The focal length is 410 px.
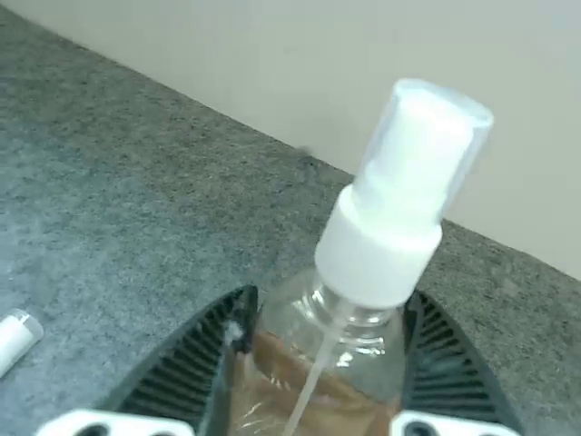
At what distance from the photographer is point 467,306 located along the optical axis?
0.225m

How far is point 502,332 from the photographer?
21.6 centimetres

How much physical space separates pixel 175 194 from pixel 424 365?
7.92 inches

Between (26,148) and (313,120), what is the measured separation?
0.189m

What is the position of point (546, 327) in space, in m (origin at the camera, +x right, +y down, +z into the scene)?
(0.133, 0.059, 0.222)

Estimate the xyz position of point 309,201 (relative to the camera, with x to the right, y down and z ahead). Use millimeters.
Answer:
(6, -11, 268)

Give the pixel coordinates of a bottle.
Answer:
(363, 263)

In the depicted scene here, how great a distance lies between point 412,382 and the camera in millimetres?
83

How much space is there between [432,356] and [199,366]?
0.168 ft

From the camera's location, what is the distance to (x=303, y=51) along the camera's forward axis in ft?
0.873

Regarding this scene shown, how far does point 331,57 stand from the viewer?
25.8 cm

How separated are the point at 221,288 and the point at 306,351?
12.5cm

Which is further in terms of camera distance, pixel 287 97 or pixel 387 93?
pixel 287 97

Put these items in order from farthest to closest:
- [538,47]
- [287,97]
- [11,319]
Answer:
[287,97], [538,47], [11,319]

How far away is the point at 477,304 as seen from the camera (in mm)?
227

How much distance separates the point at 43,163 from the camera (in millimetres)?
257

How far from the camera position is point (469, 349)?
9.6 centimetres

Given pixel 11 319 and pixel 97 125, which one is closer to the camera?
pixel 11 319
